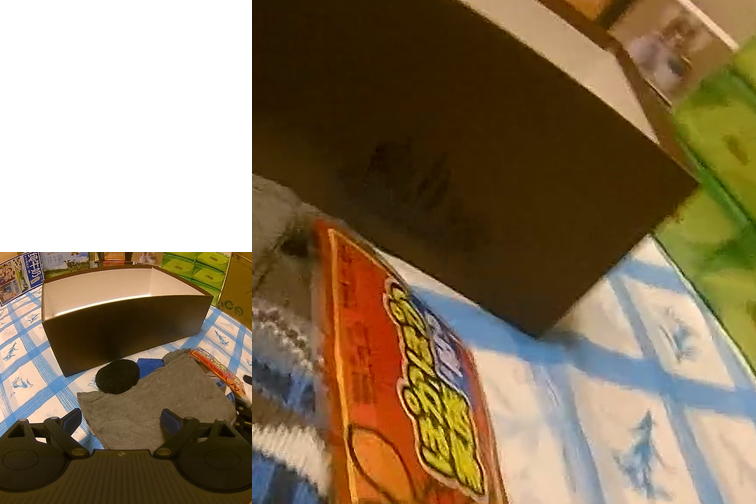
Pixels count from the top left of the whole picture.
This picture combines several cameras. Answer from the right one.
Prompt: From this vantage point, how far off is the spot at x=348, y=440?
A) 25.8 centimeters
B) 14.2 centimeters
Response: B)

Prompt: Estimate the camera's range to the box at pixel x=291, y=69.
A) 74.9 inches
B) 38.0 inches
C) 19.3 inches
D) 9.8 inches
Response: D)

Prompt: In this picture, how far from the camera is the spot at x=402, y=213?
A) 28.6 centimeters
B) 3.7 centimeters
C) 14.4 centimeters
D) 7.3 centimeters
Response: A)

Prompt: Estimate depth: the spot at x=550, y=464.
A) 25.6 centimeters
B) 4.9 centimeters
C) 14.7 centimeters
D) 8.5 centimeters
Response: A)

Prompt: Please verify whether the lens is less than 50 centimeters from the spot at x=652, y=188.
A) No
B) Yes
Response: B)

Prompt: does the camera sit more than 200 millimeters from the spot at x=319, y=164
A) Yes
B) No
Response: A)

